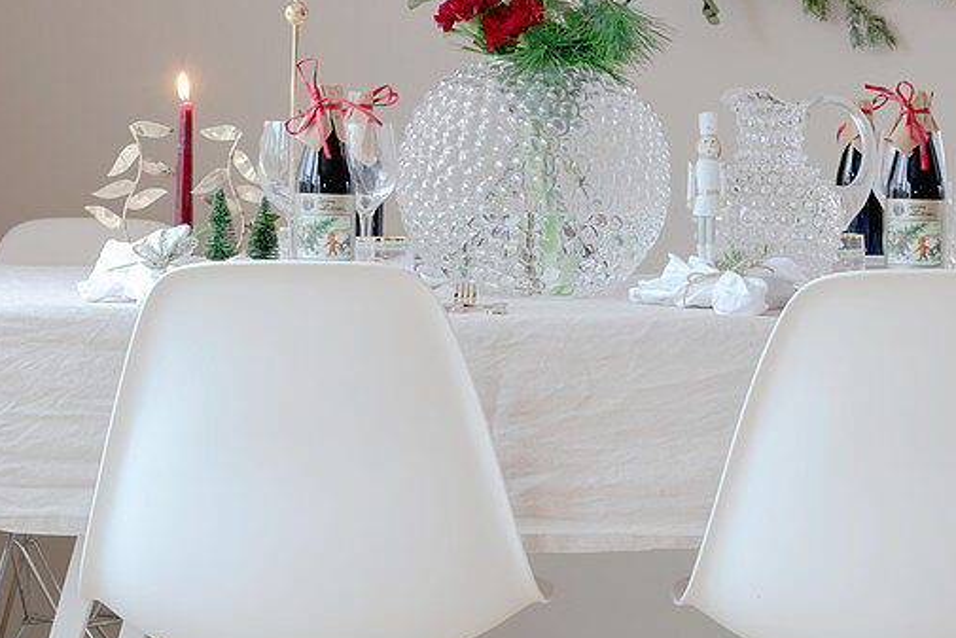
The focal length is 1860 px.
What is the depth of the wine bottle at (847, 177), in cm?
219.1
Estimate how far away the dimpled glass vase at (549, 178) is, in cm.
196.5
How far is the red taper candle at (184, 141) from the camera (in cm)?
212.1
